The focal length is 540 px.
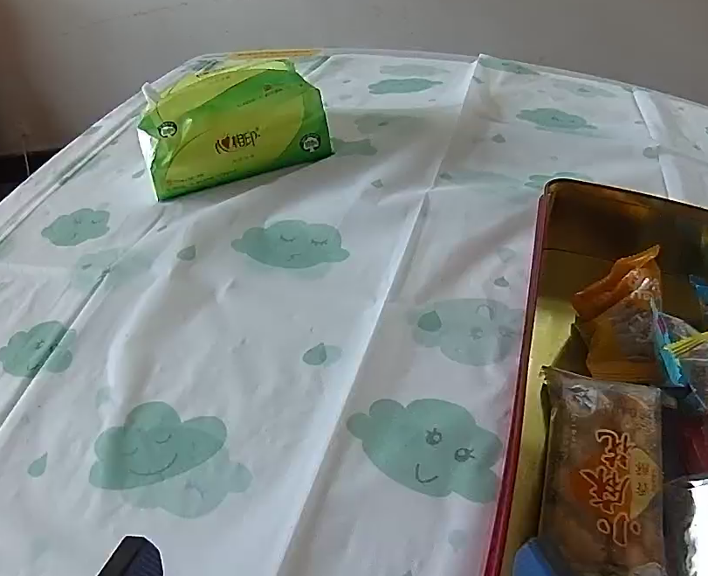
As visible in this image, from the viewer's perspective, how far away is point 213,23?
132.3 cm

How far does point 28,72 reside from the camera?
160.0 centimetres

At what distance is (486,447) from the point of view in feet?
0.692

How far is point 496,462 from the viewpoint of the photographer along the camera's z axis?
20.5 cm

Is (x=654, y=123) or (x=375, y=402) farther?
(x=654, y=123)

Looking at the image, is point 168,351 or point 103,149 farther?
point 103,149

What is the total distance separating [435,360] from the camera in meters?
0.248

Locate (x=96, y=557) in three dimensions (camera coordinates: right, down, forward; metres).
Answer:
(-0.109, 0.108, 0.185)

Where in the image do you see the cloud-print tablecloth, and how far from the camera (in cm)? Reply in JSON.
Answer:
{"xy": [185, 350], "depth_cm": 26.8}

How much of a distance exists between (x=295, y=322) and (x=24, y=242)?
0.267m

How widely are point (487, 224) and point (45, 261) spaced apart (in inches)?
12.16

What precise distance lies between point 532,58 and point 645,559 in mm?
1210

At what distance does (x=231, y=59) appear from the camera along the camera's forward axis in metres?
0.656

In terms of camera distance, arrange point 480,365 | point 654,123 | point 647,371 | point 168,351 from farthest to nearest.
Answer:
point 654,123
point 168,351
point 480,365
point 647,371

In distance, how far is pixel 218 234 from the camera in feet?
1.105

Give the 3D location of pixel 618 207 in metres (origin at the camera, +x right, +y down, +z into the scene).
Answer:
(0.141, -0.049, 0.264)

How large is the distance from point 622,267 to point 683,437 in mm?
85

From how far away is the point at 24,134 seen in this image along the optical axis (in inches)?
70.76

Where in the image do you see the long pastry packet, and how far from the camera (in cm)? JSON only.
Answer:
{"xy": [604, 482], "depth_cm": 15.5}

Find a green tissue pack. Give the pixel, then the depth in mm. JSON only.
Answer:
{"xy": [237, 136], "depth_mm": 369}
